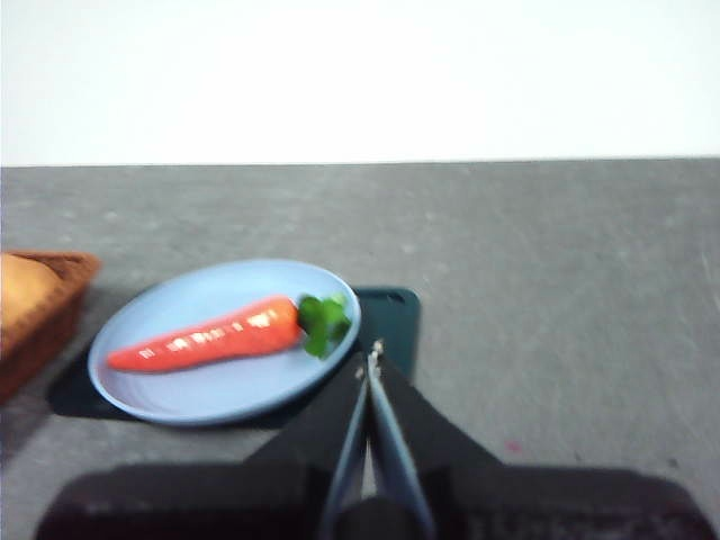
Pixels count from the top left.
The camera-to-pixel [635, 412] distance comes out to 325 mm.
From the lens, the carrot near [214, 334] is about 369 mm away.
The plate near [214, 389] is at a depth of 359 mm.
